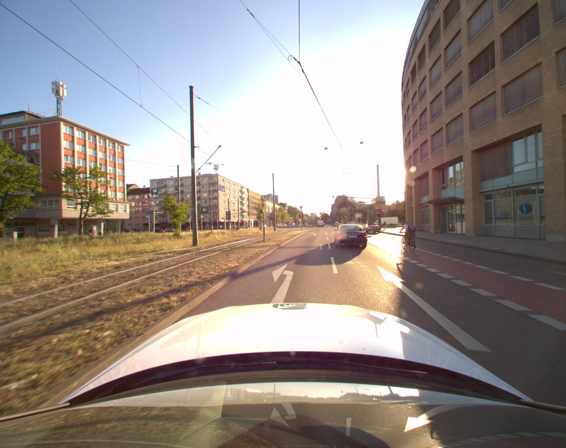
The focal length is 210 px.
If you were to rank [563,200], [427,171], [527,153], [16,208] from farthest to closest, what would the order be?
1. [16,208]
2. [427,171]
3. [527,153]
4. [563,200]

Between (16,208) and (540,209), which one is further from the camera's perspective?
(16,208)

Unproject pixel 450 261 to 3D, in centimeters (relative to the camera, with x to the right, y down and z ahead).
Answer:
(614, 145, 794)

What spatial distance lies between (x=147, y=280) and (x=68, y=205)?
5836cm

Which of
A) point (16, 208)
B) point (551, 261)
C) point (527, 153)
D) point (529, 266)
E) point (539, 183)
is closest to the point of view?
point (529, 266)

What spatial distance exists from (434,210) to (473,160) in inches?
263

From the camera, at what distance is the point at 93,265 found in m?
8.34

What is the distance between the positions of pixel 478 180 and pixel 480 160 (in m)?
1.59

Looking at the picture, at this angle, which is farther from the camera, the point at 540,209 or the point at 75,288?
the point at 540,209

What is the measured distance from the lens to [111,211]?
137ft

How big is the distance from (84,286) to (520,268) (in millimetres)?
12806

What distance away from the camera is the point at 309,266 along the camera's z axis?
735 centimetres

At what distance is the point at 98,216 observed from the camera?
151 feet

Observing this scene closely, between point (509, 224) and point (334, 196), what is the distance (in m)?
25.4

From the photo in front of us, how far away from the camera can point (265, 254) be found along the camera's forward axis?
9.89 m

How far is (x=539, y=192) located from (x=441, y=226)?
8.82 metres

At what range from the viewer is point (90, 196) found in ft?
125

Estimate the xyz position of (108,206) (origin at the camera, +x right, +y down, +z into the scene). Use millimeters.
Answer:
(-40715, -3611, 48212)

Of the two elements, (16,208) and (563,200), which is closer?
(563,200)

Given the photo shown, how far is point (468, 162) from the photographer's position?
17.5 m

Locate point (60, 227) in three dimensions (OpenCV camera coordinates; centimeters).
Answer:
(-4864, 107, 4547)

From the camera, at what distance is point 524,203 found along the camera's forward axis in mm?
13974

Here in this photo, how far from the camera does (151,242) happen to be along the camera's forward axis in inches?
665
